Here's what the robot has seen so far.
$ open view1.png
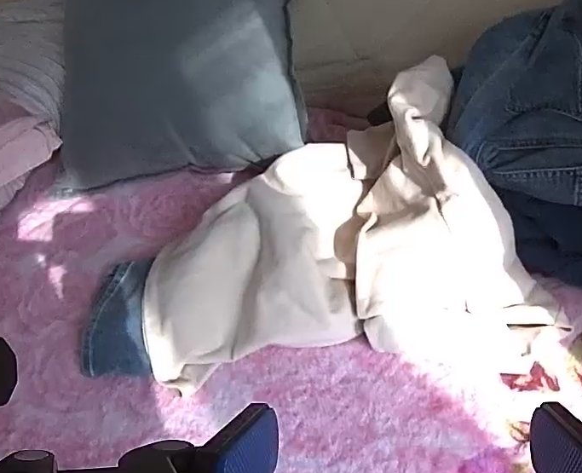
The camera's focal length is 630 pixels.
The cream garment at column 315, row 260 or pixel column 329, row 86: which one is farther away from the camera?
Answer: pixel column 329, row 86
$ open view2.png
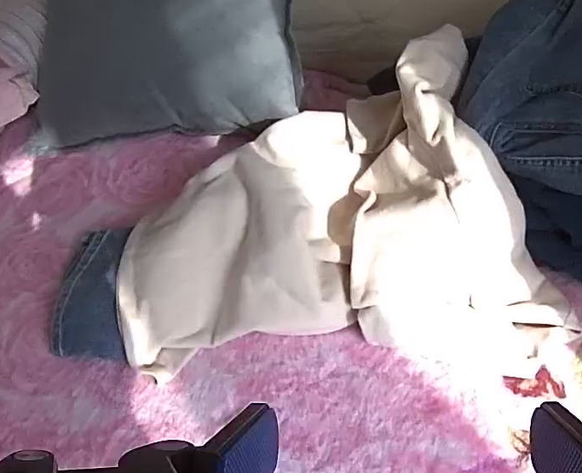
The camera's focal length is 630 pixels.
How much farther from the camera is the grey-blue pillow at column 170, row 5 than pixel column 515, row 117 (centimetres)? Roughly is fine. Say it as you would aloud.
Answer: twenty-three centimetres
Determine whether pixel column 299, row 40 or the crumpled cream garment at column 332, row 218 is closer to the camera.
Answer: the crumpled cream garment at column 332, row 218
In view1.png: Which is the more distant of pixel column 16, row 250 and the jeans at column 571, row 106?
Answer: pixel column 16, row 250
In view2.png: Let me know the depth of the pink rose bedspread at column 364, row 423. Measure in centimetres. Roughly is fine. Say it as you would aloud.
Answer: fifty-three centimetres
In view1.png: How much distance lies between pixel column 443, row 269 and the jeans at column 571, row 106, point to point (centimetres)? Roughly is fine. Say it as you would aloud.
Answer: twenty-three centimetres
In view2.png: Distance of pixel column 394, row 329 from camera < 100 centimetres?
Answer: yes
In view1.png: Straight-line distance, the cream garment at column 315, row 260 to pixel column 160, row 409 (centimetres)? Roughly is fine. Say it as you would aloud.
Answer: twenty-three centimetres
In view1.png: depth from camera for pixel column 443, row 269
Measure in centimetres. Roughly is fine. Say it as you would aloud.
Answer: sixty-one centimetres
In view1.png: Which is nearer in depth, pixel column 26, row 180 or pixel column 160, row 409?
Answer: pixel column 160, row 409
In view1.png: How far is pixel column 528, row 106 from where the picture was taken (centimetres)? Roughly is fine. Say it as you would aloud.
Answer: sixty-three centimetres
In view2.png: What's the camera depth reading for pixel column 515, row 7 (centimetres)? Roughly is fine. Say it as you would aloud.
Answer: fifty-six centimetres
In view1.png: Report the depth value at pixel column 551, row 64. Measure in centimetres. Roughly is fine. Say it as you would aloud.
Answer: sixty-two centimetres
